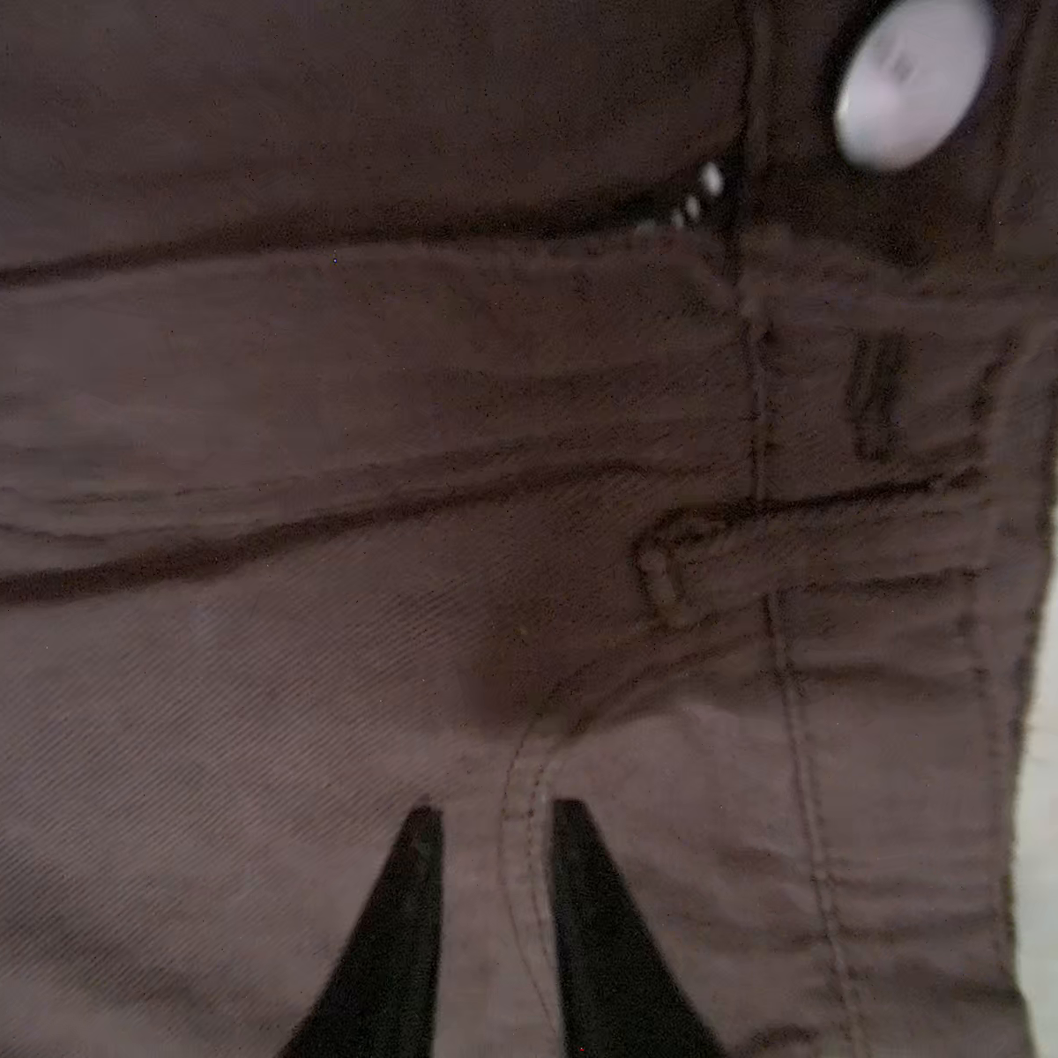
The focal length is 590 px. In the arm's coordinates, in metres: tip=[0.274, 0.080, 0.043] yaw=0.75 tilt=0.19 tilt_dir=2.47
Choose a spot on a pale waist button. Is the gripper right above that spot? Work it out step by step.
Pale waist button: pixel (912, 82)
Where the gripper would land: (493, 755)
Error right in the picture ≈ 0.058 m
Error up in the picture ≈ 0.108 m
Picture right, in the arm's axes = (cos(yaw), sin(yaw)) = (cos(0.75), sin(0.75)) = (0.732, 0.682)
Picture up, in the arm's axes = (-sin(yaw), cos(yaw)) = (-0.682, 0.732)
Move = error right × picture right + error up × picture up = 0.058 × (0.732, 0.682) + 0.108 × (-0.682, 0.732) = (-0.031, 0.119) m
Target = tip + move = (0.274, 0.080) + (-0.031, 0.119) = (0.243, 0.199) m
Distance to move = √((-0.031)² + 0.119²) = 0.123 m
Lined up (within 0.02 m)? 0.123 ≥ 0.02, so no
